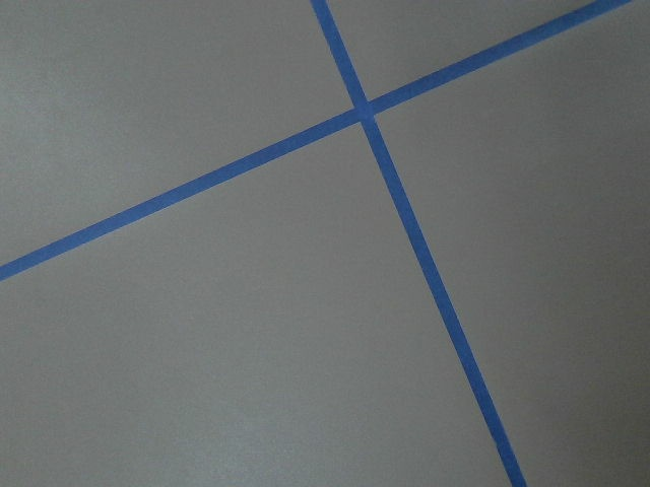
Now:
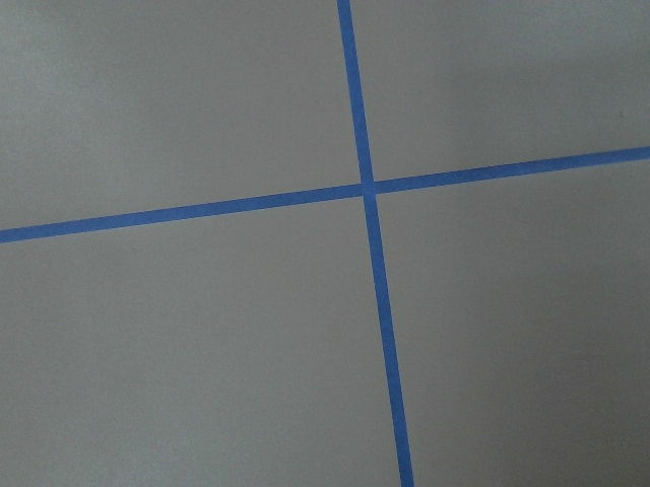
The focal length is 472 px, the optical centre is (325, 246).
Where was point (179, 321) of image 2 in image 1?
[205, 309]
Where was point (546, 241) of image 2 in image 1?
[576, 112]
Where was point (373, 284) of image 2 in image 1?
[397, 214]
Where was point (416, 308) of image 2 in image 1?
[452, 226]
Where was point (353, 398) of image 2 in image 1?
[410, 339]
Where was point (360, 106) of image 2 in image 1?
[329, 22]
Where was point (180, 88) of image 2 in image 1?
[131, 63]
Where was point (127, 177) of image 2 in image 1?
[106, 174]
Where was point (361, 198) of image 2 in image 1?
[358, 124]
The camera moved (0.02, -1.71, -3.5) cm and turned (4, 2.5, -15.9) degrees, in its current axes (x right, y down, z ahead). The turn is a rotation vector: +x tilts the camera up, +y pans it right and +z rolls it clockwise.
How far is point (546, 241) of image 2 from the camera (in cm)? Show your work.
Match in image 1: (576, 112)
Lens distortion: small
Without the rotation = (576, 112) rotated by (-4, -2.5, 15.9) degrees = (569, 217)
Parallax in y = 217 − 241 = -24 px
Pixels from centre = 217 − 246 = -29 px
Depth = (focal length × move down − pixels from centre × move ahead) ÷ parallax = (472 × (-1.71) − (-29) × (-3.5)) ÷ (-24) = (-807.12 − 101.5) ÷ (-24) = -908.62 ÷ (-24) = 37.9 cm
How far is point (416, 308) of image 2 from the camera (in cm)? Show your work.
Match in image 1: (452, 226)
Lens distortion: small
Without the rotation = (452, 226) rotated by (-4, -2.5, 15.9) degrees = (427, 291)
Parallax in y = 291 − 308 = -17 px
Pixels from centre = 291 − 246 = 45 px
Depth = (focal length × move down − pixels from centre × move ahead) ÷ parallax = (472 × (-1.71) − 45 × (-3.5)) ÷ (-17) = (-807.12 − (-157.5)) ÷ (-17) = -649.62 ÷ (-17) = 38.2 cm
